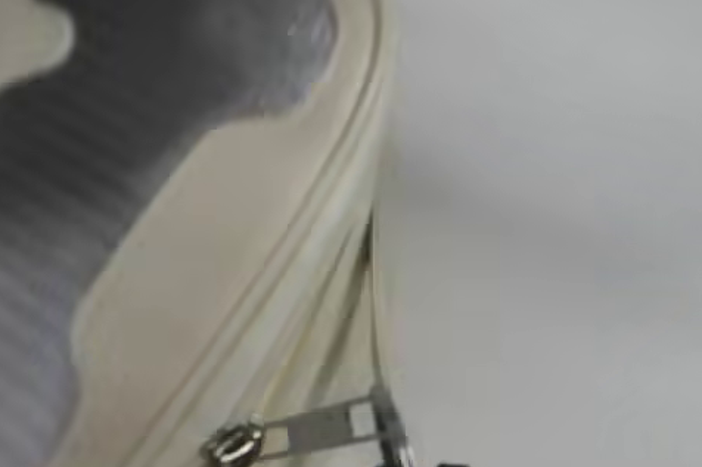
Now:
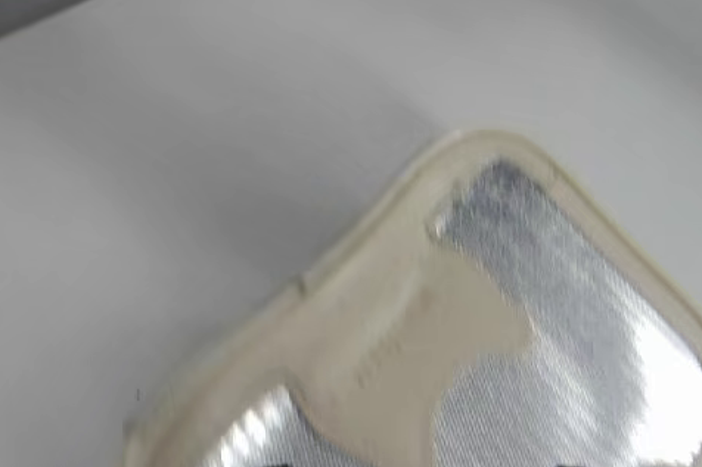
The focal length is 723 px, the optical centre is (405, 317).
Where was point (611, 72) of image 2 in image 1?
out of view
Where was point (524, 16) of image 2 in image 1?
out of view
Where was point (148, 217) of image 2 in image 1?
out of view
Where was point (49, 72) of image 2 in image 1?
out of view
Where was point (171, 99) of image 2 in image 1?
out of view
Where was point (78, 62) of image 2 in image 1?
out of view
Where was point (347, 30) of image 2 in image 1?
out of view
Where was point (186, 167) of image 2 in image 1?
out of view
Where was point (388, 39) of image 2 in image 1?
out of view
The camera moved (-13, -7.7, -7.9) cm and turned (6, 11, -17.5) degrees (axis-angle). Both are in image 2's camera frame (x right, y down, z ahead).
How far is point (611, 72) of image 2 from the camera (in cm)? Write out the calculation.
Same point in image 1: out of view, so can't triangulate
Depth by eye ≈ 50.9 cm
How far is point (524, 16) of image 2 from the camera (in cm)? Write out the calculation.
Same point in image 1: out of view, so can't triangulate
Depth by eye ≈ 51.0 cm
